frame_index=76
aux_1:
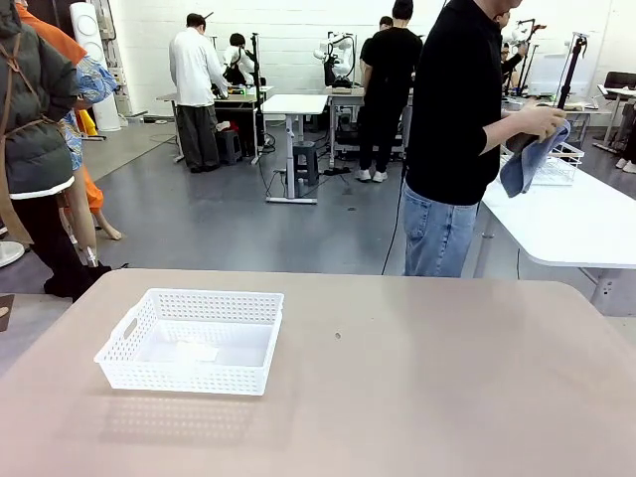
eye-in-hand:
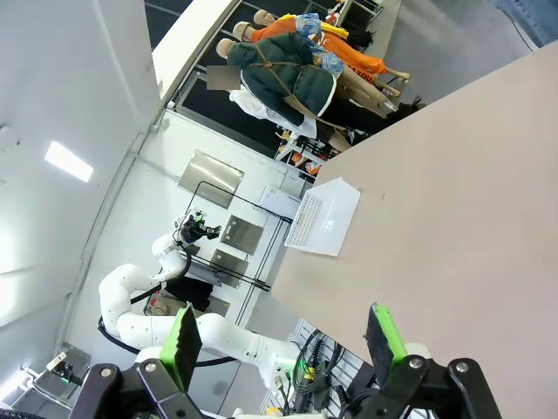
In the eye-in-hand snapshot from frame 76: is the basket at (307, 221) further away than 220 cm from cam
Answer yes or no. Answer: no
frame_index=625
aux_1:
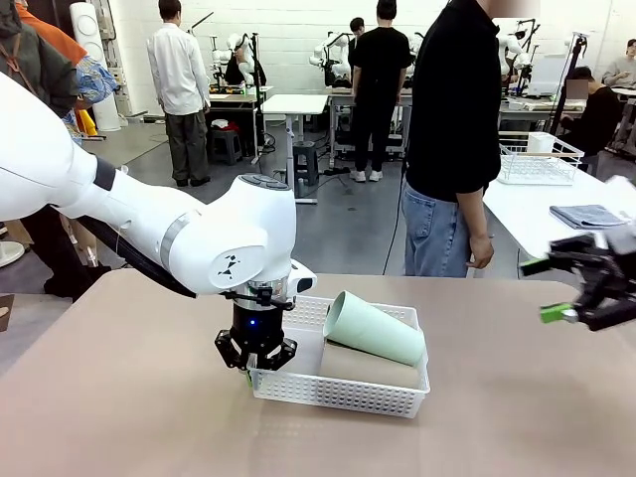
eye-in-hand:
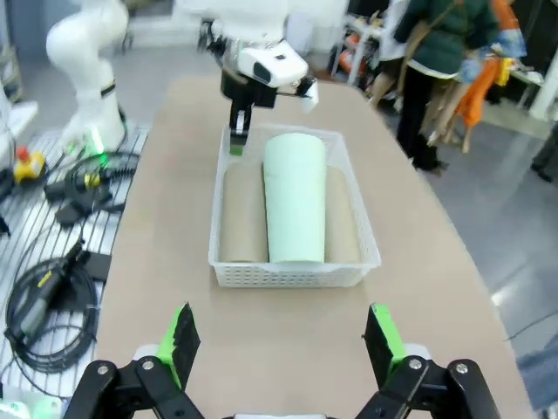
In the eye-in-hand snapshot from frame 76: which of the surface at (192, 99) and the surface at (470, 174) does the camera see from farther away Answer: the surface at (192, 99)
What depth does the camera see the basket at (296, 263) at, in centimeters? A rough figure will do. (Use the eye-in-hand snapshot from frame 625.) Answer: 36 cm
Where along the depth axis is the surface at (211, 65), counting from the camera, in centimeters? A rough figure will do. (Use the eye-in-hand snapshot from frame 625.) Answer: 294 cm
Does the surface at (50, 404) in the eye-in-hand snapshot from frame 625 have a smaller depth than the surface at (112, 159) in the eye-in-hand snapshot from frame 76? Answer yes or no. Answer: yes
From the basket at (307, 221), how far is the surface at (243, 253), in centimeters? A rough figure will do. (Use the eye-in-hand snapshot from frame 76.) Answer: 332 cm
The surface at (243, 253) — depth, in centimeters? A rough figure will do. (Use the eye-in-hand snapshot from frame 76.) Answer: 432 cm
